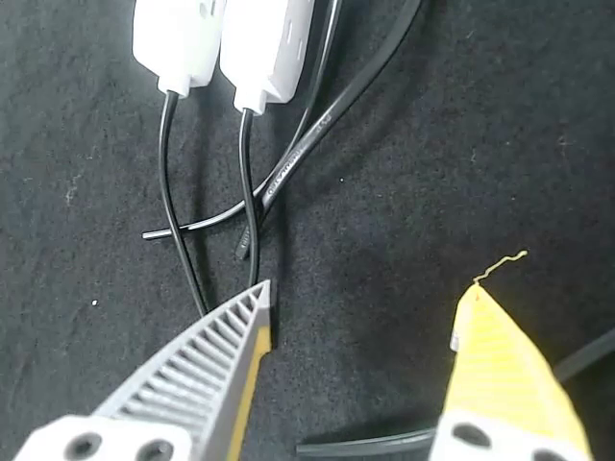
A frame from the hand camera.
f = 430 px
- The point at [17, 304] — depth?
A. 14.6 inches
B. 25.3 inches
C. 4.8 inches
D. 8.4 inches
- D
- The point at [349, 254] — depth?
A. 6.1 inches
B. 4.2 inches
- A
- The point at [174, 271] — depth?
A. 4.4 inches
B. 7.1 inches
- B
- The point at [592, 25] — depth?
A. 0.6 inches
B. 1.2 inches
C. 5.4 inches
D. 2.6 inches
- C
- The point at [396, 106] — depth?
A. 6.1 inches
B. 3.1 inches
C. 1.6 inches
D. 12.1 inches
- A
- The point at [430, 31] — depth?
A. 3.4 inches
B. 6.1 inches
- B
